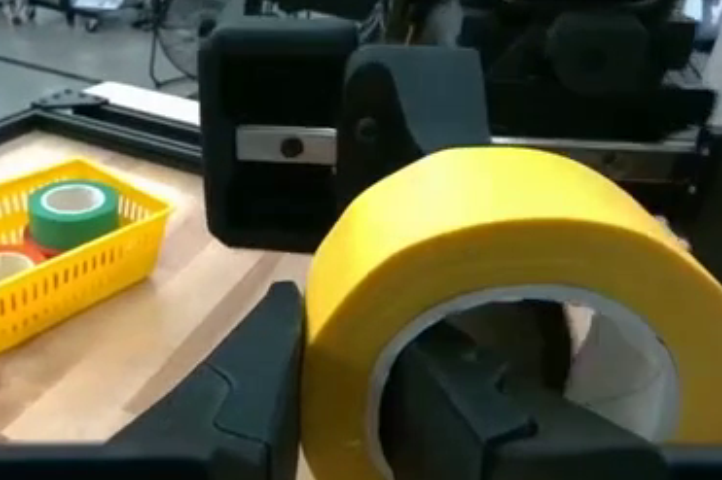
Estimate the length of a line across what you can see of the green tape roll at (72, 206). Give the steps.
True size ≈ 5.8 cm
Edges: (30, 215), (117, 215)
Size in the image = 117 - 30 = 87 px
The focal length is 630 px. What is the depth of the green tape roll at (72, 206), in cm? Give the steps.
Distance from the camera = focal length × true size / size in the image = 630 × 5.8 / 87 = 42.0 cm
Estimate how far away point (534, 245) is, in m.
0.08
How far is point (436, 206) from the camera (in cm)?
8.4
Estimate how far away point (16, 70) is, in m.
3.34
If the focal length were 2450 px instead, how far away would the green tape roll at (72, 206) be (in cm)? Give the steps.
Distance from the camera = focal length × true size / size in the image = 2450 × 5.8 / 87 = 163.3 cm
